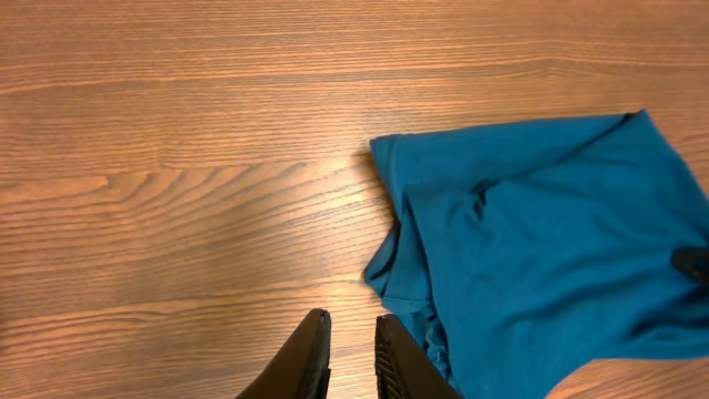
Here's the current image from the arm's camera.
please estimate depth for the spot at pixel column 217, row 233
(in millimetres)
351
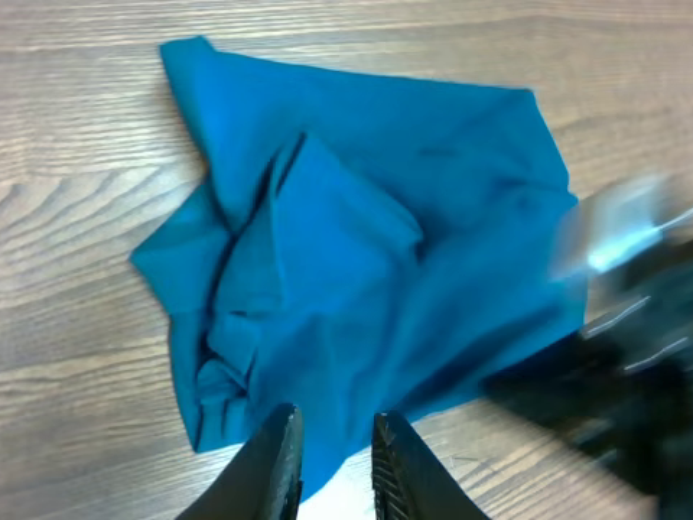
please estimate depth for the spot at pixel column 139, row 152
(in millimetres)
334
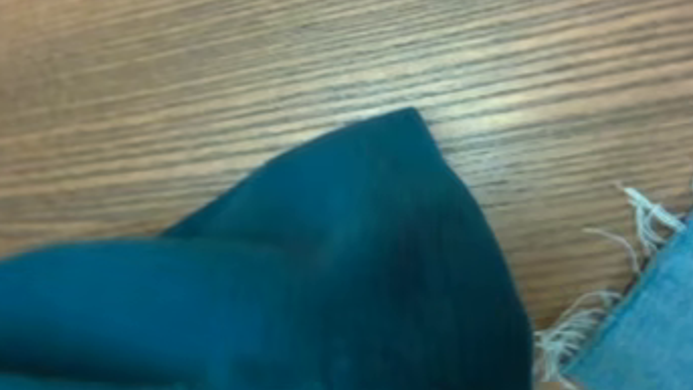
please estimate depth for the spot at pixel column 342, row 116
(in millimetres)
244
